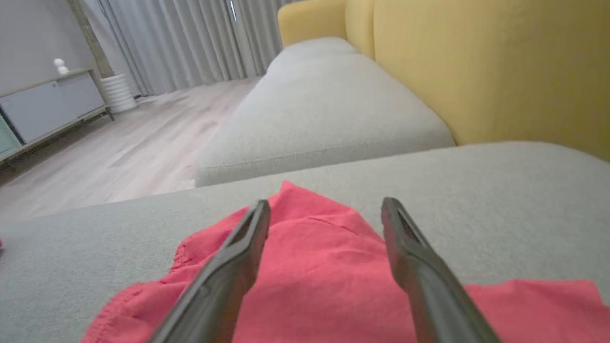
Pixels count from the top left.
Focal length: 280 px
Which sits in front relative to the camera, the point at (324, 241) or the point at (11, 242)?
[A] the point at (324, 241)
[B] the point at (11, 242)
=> A
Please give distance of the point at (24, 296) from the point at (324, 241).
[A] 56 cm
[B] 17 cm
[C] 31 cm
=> C
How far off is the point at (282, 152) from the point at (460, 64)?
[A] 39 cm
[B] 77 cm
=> A
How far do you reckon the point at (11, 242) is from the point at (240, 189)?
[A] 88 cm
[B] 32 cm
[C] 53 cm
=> B
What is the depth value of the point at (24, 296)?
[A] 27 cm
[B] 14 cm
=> A
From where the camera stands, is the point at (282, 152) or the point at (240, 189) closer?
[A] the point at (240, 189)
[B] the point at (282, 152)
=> A
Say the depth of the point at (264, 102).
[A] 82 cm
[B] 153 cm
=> A
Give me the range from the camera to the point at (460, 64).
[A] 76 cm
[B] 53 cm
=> B
